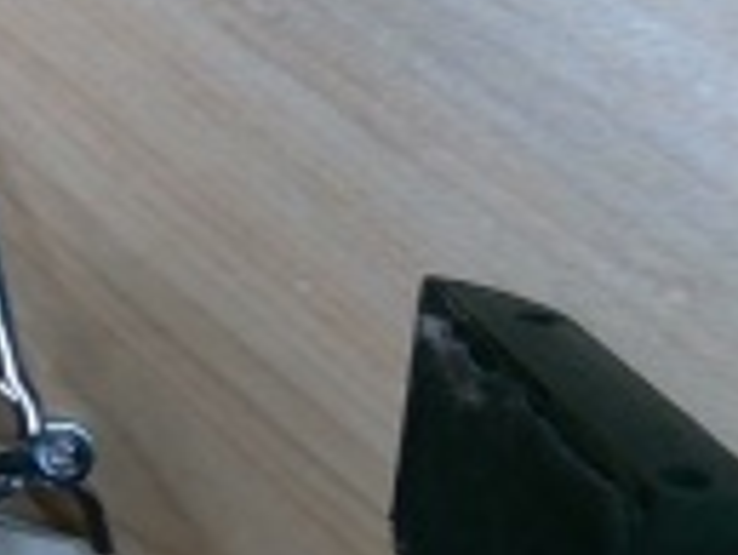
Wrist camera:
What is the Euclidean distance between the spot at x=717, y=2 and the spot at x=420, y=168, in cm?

About 3.6 cm, straight-line.

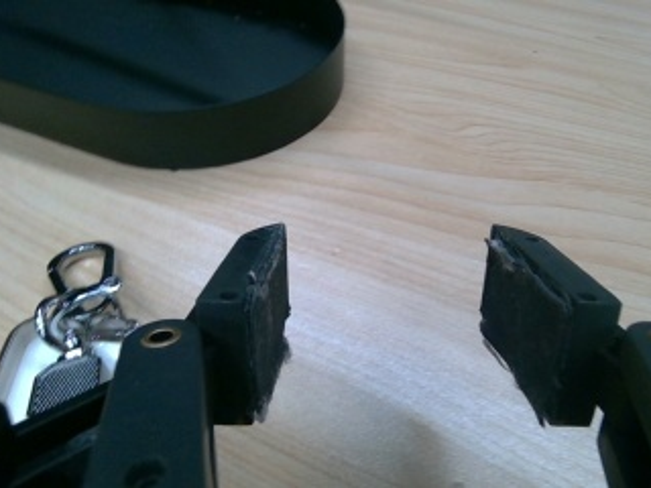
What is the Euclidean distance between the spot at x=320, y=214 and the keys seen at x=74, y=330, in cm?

About 9.3 cm, straight-line.

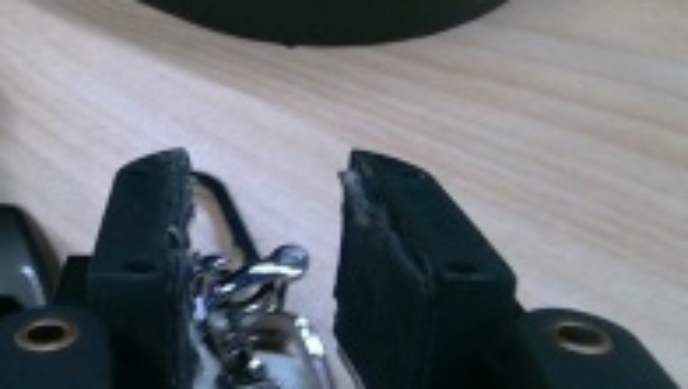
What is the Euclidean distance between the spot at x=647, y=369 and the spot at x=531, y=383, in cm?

About 1.0 cm, straight-line.

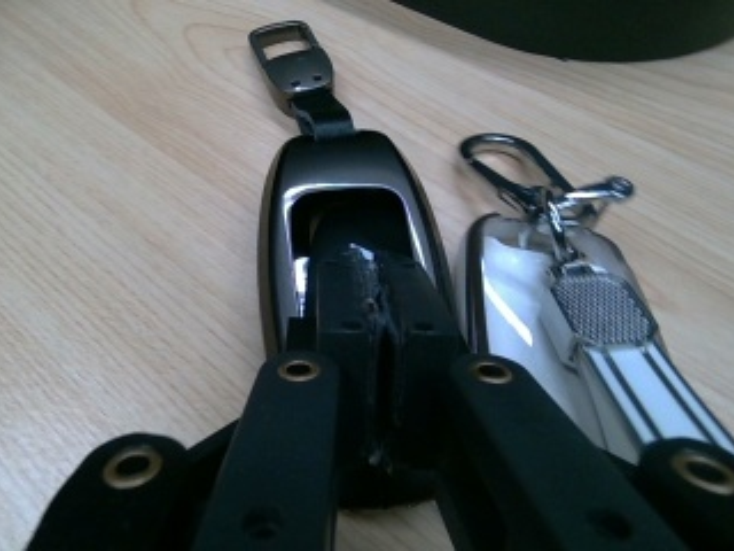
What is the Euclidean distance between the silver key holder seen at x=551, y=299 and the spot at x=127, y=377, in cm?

About 9.2 cm, straight-line.

